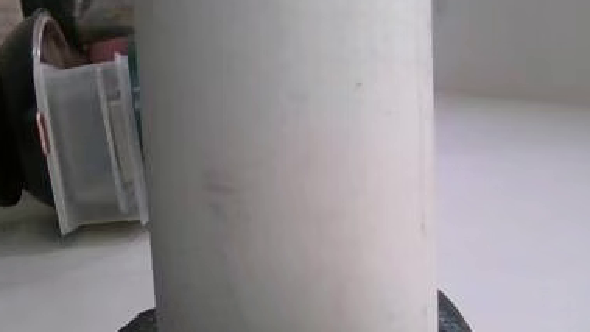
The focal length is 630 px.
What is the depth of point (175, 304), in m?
0.06
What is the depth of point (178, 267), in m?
0.06
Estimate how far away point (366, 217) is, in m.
0.06
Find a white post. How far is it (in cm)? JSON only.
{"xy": [284, 0], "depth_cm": 5.5}
